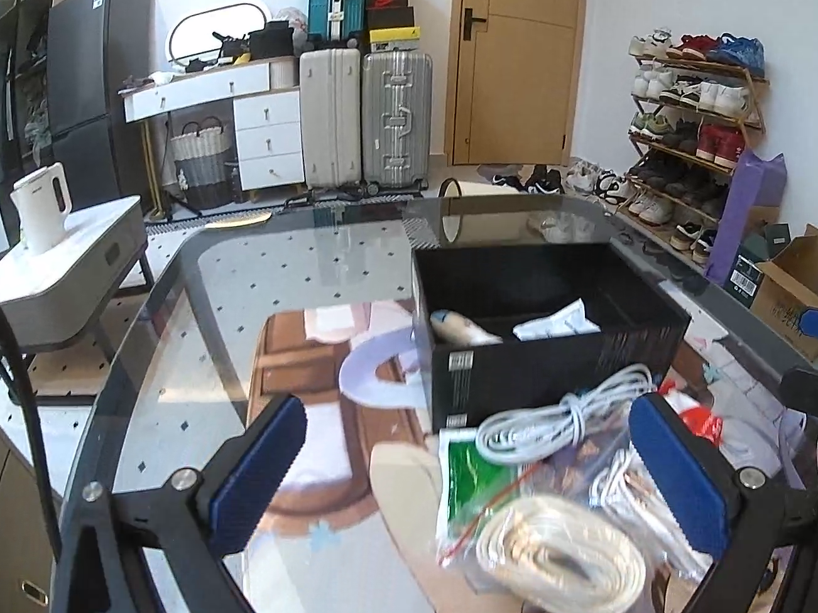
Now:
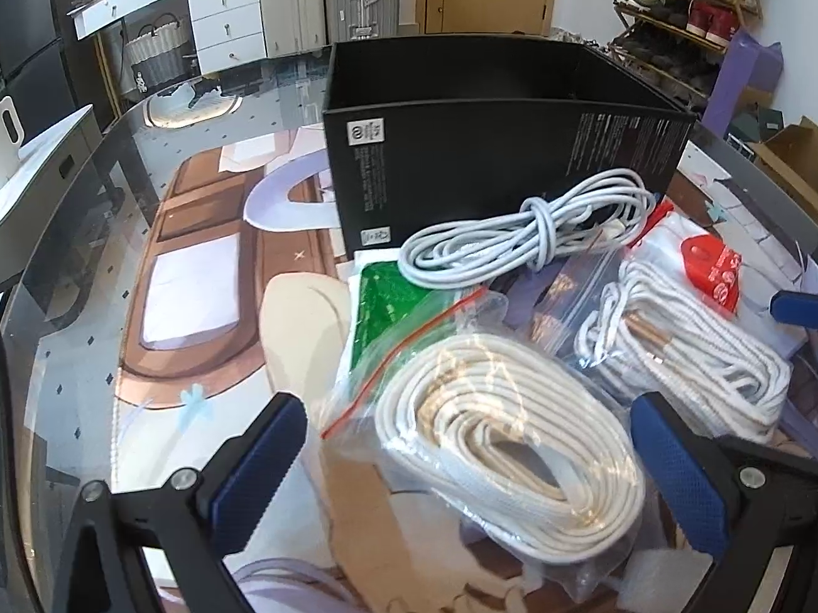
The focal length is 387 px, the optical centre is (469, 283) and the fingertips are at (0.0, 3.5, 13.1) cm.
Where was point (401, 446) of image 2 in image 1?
[494, 566]
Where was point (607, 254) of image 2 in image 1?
[621, 430]
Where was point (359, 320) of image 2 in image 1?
[449, 483]
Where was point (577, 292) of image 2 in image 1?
[597, 455]
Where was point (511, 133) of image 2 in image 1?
[557, 355]
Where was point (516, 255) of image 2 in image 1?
[558, 441]
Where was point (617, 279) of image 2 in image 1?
[626, 447]
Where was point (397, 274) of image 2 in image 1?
[475, 451]
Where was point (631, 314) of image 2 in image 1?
[630, 473]
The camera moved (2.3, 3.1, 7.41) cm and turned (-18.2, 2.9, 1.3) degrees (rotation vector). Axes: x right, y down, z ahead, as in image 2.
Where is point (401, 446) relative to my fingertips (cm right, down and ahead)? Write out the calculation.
Match in image 1: (494, 566)
Lens distortion: too large to triangulate
Depth: about 9.9 cm
Right of the camera: about -1.9 cm
Down from the camera: about 4.5 cm
From the fingertips = (right, down, depth) - fingertips = (-1.9, 4.5, 9.9) - (0.0, 3.5, 13.1) = (-1.9, 1.0, -3.2) cm
Between the fingers? maybe
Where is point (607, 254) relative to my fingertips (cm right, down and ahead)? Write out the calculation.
Match in image 1: (621, 430)
Lens distortion: too large to triangulate
Depth: about 16.5 cm
Right of the camera: about 6.2 cm
Down from the camera: about -1.3 cm
From the fingertips = (right, down, depth) - fingertips = (6.2, -1.3, 16.5) - (0.0, 3.5, 13.1) = (6.2, -4.8, 3.4) cm
Between the fingers? no
